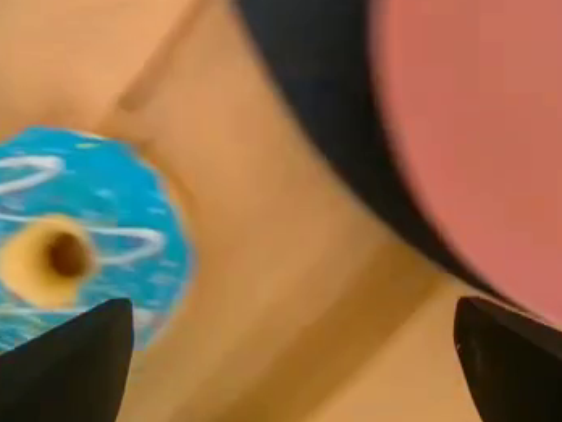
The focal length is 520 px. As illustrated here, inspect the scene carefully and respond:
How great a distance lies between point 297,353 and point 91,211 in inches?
3.76

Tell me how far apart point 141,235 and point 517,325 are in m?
0.11

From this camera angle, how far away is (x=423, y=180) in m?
0.16

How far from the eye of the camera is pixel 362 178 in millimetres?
186

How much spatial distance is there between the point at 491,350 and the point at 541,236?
0.304 ft

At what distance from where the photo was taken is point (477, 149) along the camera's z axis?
0.17 meters

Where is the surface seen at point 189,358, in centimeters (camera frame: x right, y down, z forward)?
(-3.6, 5.8, 20.2)

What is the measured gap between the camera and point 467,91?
16.6cm

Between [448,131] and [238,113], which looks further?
[238,113]

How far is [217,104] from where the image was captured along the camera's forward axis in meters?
0.18

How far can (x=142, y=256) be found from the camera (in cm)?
16.4

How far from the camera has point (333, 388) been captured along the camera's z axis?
20.5 centimetres

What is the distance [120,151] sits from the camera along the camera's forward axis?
6.47 inches

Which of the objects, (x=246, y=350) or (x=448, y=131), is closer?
(x=448, y=131)

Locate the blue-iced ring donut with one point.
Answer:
(62,257)

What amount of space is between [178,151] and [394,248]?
86 mm

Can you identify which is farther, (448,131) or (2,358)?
(448,131)

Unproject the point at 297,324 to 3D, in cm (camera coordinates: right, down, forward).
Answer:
(0.6, 4.3, 20.0)
